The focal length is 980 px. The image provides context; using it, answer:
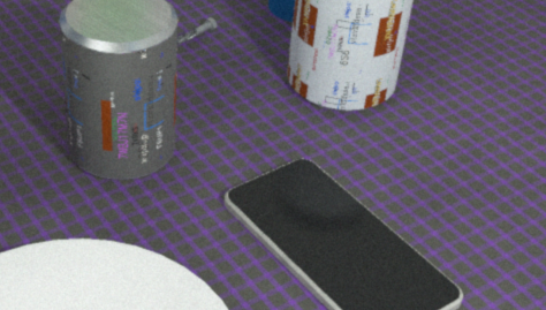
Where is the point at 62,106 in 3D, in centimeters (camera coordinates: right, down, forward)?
(-15.4, -3.6, 70.6)

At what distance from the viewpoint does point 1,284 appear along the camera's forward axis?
1.804 ft

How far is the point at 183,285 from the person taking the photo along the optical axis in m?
0.556

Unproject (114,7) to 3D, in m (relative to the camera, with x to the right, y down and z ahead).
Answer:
(-0.099, -0.093, 0.609)

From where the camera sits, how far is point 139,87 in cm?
60.0

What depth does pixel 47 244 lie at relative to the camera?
56.6cm

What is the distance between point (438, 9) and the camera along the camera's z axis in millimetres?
848

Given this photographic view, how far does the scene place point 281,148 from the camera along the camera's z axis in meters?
0.690

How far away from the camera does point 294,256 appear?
1.964 feet

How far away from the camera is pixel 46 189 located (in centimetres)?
63.7

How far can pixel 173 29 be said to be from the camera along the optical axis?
1.973ft
